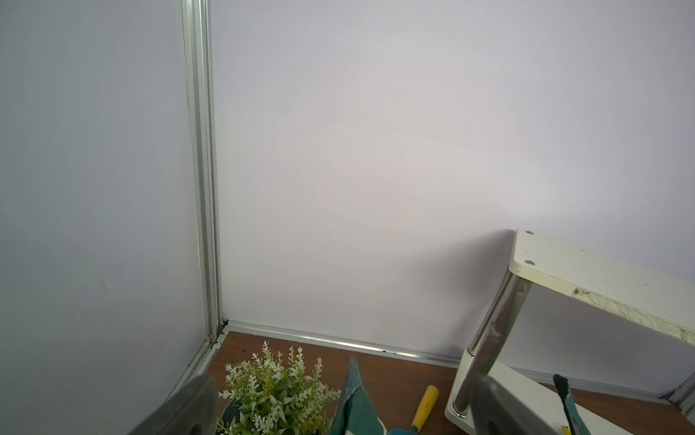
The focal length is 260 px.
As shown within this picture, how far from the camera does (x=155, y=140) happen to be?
37.7 centimetres

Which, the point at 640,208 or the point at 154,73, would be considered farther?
the point at 640,208

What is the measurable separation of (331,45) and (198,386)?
18.25 inches

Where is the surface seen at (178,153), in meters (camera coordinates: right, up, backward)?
(-0.284, 0.099, -0.433)

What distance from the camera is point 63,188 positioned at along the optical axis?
0.261 metres

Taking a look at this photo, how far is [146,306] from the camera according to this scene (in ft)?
1.322

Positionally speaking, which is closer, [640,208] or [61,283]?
[61,283]

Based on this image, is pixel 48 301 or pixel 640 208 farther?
pixel 640 208

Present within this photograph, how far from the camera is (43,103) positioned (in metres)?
0.235

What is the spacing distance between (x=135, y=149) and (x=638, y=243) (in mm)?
856

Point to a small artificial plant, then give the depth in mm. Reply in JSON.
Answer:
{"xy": [277, 386], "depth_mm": 311}

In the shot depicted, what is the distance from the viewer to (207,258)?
55.0 centimetres

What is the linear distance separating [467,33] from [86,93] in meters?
0.498

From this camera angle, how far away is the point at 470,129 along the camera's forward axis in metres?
0.458

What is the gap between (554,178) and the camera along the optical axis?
479mm

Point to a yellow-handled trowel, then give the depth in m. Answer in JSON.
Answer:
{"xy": [424, 406], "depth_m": 0.493}

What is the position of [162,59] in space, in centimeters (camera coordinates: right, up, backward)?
(-26.3, 21.0, -37.0)

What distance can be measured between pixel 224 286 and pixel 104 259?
0.996 ft

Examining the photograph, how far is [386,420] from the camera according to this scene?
1.566 feet
